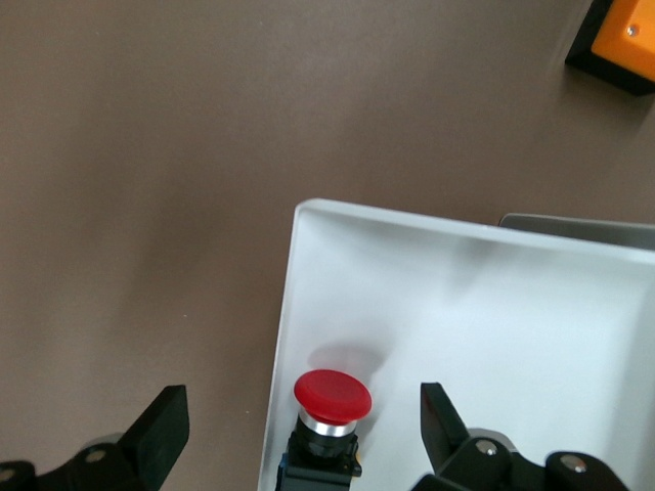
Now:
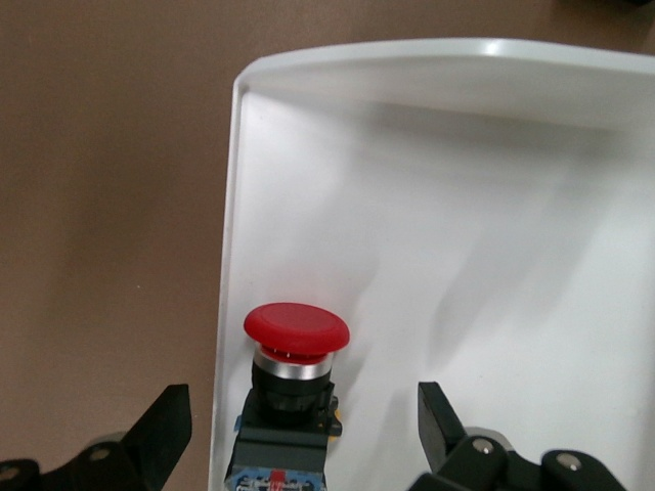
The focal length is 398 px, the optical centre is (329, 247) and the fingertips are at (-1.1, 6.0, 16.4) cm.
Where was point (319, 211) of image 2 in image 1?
[353, 302]
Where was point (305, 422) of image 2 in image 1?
[335, 464]
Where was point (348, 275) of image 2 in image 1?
[372, 351]
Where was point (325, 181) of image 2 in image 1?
[360, 280]
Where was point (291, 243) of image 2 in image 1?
[330, 325]
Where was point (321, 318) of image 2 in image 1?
[351, 391]
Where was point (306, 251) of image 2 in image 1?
[342, 331]
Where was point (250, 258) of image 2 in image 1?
[299, 335]
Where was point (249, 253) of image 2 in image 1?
[299, 332]
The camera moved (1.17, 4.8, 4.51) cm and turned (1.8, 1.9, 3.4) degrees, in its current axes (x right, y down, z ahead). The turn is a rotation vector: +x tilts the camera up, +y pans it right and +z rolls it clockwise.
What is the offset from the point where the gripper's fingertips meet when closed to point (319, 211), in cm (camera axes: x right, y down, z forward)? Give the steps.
In image 1: (353, 302)
Lens distortion: small
With the camera's turn undone = (353, 302) rotated by (-1.8, -1.9, -3.4) degrees = (343, 314)
Disparity in y = 314 − 211 = 103 px
Pixels from centre = 314 − 247 = 67 px
Depth = (focal length × move down − pixels from centre × move ahead) / disparity = (398 × 4.8 − 67 × 4.51) / 103 = (1910.4 − 302.17) / 103 = 1608.23 / 103 = 15.6 cm
Right of the camera = (x − centre x) × depth / focal length = (319 − 329) × 15.6 / 398 = -0.4 cm
Down from the camera = (y − centre y) × depth / focal length = (211 − 247) × 15.6 / 398 = -1.4 cm
From the fingertips = (right, down, depth) − fingertips = (-0.4, -1.4, 15.6) − (-1.1, 6.0, 16.4) = (0.7, -7.4, -0.8) cm
Between the fingers? no
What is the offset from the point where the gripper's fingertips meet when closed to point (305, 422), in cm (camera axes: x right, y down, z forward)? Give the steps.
In image 1: (335, 464)
Lens distortion: small
With the camera's turn undone = (335, 464) rotated by (-1.8, -1.9, -3.4) degrees = (335, 480)
Disparity in y = 480 − 422 = 58 px
Pixels from centre = 480 − 247 = 233 px
Depth = (focal length × move down − pixels from centre × move ahead) / disparity = (398 × 4.8 − 233 × 4.51) / 58 = (1910.4 − 1050.83) / 58 = 859.57 / 58 = 14.8 cm
Right of the camera = (x − centre x) × depth / focal length = (305 − 329) × 14.8 / 398 = -0.9 cm
Down from the camera = (y − centre y) × depth / focal length = (422 − 247) × 14.8 / 398 = 6.5 cm
From the fingertips = (right, down, depth) − fingertips = (-0.9, 6.5, 14.8) − (-1.1, 6.0, 16.4) = (0.2, 0.5, -1.6) cm
Between the fingers? yes
